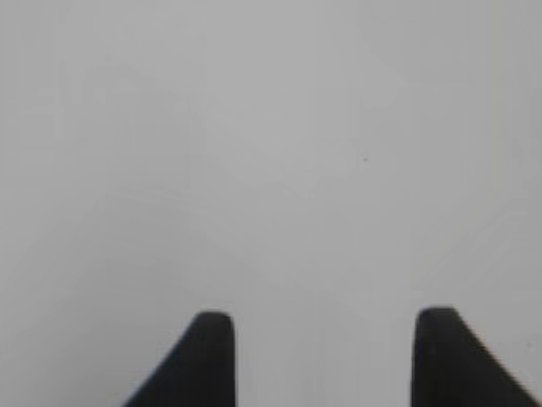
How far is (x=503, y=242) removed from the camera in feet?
1.165

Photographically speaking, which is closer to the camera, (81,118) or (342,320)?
(342,320)

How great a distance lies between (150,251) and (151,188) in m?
0.036

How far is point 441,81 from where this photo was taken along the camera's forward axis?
421 mm

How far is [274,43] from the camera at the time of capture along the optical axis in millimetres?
436

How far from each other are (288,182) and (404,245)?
0.063m

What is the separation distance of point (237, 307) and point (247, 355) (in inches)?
0.85

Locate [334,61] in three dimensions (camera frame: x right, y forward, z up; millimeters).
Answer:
(35, 428, 79)

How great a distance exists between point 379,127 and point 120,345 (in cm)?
16.8

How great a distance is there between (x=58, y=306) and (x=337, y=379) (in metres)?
0.118

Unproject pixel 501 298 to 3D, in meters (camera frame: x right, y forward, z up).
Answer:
(0.099, 0.338, -0.041)

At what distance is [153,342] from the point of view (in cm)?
32.1

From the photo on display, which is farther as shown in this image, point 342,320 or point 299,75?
point 299,75

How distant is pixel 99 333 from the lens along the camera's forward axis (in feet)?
1.060

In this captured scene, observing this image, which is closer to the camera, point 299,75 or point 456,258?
point 456,258

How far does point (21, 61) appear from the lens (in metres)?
0.421

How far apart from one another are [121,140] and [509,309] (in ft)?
0.650

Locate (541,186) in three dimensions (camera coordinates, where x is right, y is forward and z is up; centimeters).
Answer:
(13.1, 37.6, 0.8)

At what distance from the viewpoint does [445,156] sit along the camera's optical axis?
1.268 ft

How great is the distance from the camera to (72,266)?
1.122 feet

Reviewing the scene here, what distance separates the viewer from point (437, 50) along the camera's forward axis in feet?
1.433
